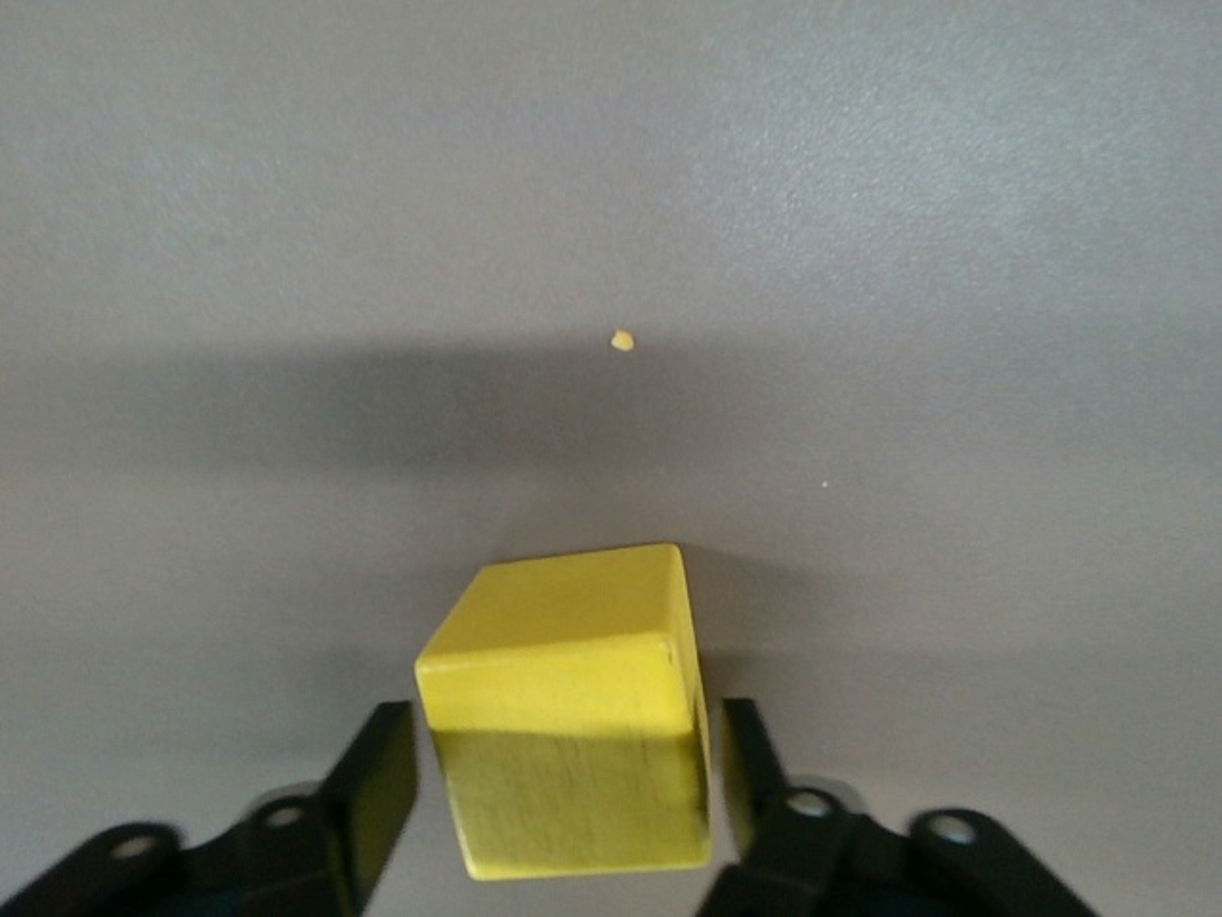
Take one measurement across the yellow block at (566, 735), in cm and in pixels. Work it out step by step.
Actual size ≈ 6.4 cm
Edge pixels: (544, 558), (583, 871)
Size in the image = sqrt((583 - 544)^2 + (871 - 558)^2) = 315 px
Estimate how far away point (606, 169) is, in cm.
15.1
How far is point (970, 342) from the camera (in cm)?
15.1
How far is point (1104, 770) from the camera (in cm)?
17.0
